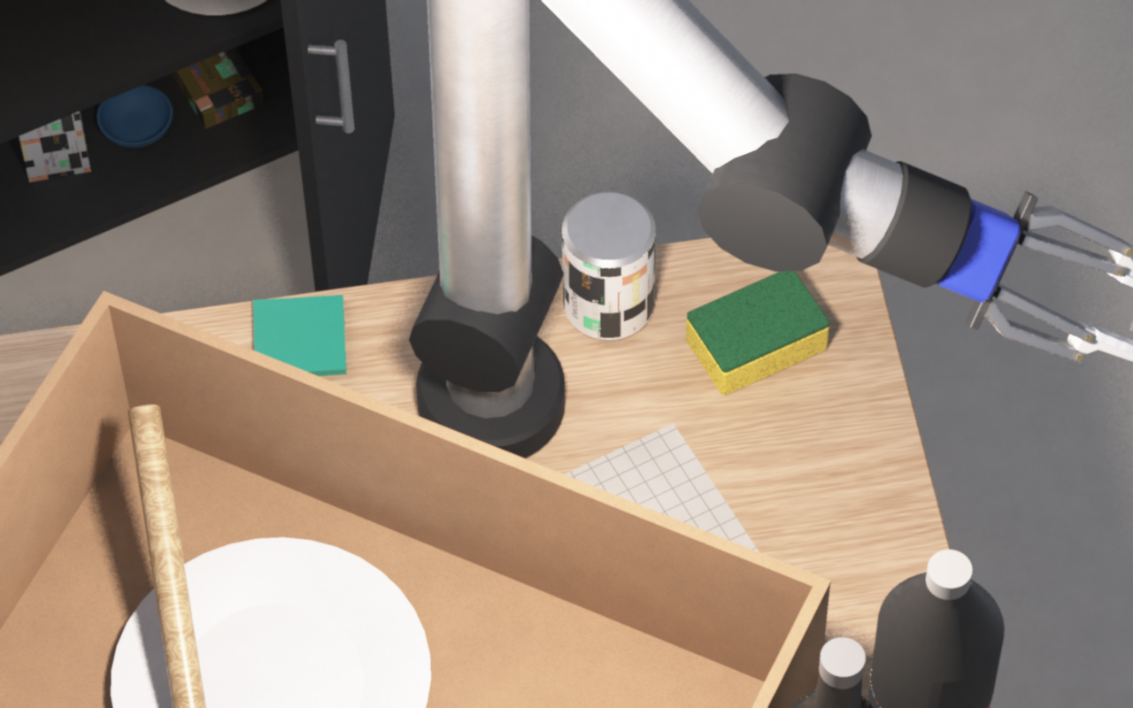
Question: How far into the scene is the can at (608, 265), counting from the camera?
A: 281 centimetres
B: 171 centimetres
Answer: A

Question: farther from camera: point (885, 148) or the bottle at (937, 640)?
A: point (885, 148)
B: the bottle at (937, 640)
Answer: A

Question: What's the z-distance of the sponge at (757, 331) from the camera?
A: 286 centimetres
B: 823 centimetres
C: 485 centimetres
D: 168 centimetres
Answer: A

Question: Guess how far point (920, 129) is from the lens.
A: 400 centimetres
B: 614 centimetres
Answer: A

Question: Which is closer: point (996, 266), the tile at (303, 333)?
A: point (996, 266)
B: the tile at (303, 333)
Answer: A

